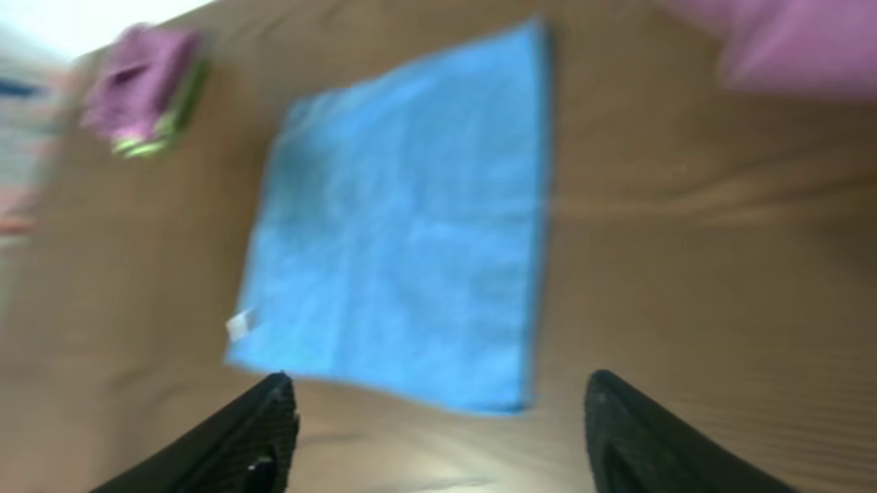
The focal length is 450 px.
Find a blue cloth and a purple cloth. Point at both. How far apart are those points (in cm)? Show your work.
Blue cloth: at (391, 289), depth ≈ 36.4 cm
Purple cloth: at (151, 54), depth ≈ 57.9 cm
Difference in the image plane ≈ 44.3 cm
Depth difference = 57.9 − 36.4 = 21.5 cm
Total distance = √(difference in the image plane² + depth difference²) = √(44.3² + 21.5²) = 49.2 cm
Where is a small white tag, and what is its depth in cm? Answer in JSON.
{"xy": [239, 323], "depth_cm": 45.2}
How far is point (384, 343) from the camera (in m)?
0.35
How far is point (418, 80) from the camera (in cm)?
40.7
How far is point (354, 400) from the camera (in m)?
0.36
